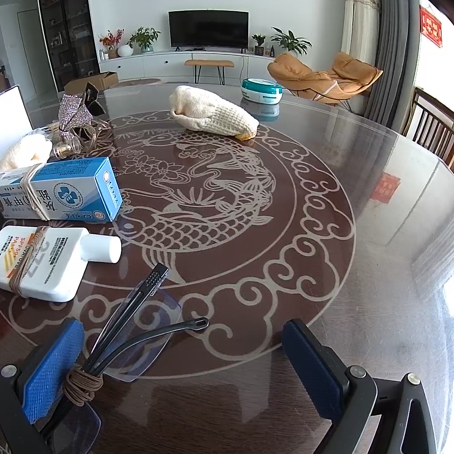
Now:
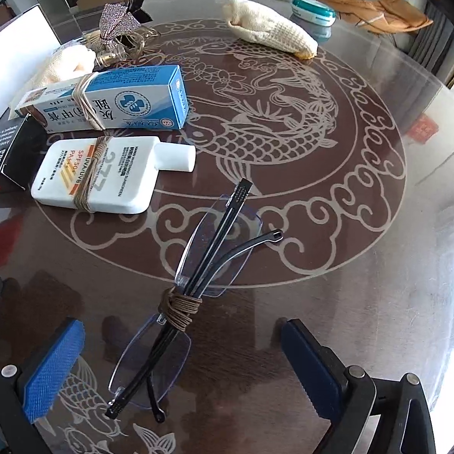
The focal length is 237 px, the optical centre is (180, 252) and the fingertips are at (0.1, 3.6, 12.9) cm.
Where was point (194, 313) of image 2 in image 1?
[94, 392]
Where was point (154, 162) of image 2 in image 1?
[81, 252]
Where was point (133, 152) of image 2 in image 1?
[63, 243]
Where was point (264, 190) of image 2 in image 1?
[188, 278]
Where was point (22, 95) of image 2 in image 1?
out of view
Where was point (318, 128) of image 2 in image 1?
[252, 207]
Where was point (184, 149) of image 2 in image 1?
[107, 240]
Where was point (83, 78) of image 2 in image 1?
[32, 168]
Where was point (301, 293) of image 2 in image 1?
[230, 381]
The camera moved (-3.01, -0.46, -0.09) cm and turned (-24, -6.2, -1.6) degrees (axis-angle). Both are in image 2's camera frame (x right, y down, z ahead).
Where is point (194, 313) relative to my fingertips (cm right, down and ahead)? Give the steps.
In image 1: (94, 392)
Lens distortion: too large to triangulate
Estimated depth ≈ 10.8 cm
Right of the camera = (x − centre x) × depth / focal length = (194 − 180) × 10.8 / 237 = 0.6 cm
Down from the camera = (y − centre y) × depth / focal length = (313 − 252) × 10.8 / 237 = 2.8 cm
From the fingertips = (right, down, depth) − fingertips = (0.6, 2.8, 10.8) − (0.1, 3.6, 12.9) = (0.5, -0.8, -2.1) cm
Would the fingertips close on that exact spot? maybe
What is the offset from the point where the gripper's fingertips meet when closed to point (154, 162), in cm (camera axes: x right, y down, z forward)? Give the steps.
In image 1: (81, 252)
Lens distortion: too large to triangulate
Estimated depth ≈ 12.8 cm
Right of the camera ≈ -1.5 cm
Down from the camera ≈ -5.2 cm
From the fingertips = (right, down, depth) − fingertips = (-1.5, -5.2, 12.8) − (0.1, 3.6, 12.9) = (-1.6, -8.8, -0.1) cm
Would the fingertips close on that exact spot? no
